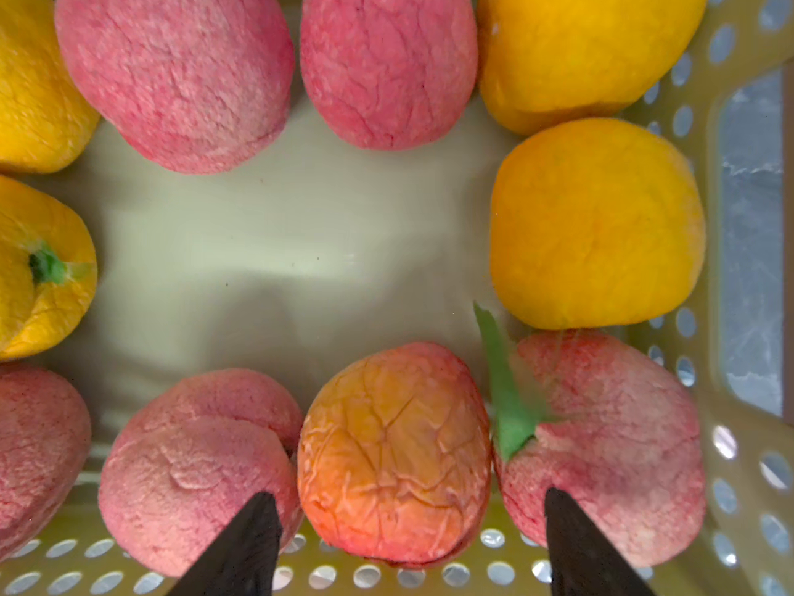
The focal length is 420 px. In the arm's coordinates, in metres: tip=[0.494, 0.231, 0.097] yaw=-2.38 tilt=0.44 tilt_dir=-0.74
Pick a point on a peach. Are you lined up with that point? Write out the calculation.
Peach: pixel (396, 458)
Spot straight below the gripper: (415, 471)
Error right in the image ~ -0.006 m
Error up in the image ~ 0.003 m
Image right, in the arm's axes = (cos(yaw), sin(yaw)) = (cos(-2.38), sin(-2.38)) = (-0.724, -0.690)
Image up, in the arm's axes = (-sin(yaw), cos(yaw)) = (0.690, -0.724)
Move = error right * image right + error up * image up = -0.006 * (-0.724, -0.690) + 0.003 * (0.690, -0.724) = (0.006, 0.002) m
New position = tip + move = (0.494, 0.231) + (0.006, 0.002) = (0.500, 0.233) m
Length of the move = sqrt(0.006**2 + 0.002**2) = 0.006 m
Lined up (within 0.02 m)? 0.006 < 0.02, so yes
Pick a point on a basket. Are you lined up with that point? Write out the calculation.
Basket: pixel (309, 260)
Spot straight below the gripper: (415, 471)
Error right in the image ~ -0.045 m
Error up in the image ~ 0.056 m
Image right, in the arm's axes = (cos(yaw), sin(yaw)) = (cos(-2.38), sin(-2.38)) = (-0.724, -0.690)
Image up, in the arm's axes = (-sin(yaw), cos(yaw)) = (0.690, -0.724)
Move = error right * image right + error up * image up = -0.045 * (-0.724, -0.690) + 0.056 * (0.690, -0.724) = (0.071, -0.009) m
New position = tip + move = (0.494, 0.231) + (0.071, -0.009) = (0.565, 0.222) m
Length of the move = sqrt(0.071**2 + (-0.009)**2) = 0.072 m
Lined up (within 0.02 m)? 0.072 >= 0.02, so no
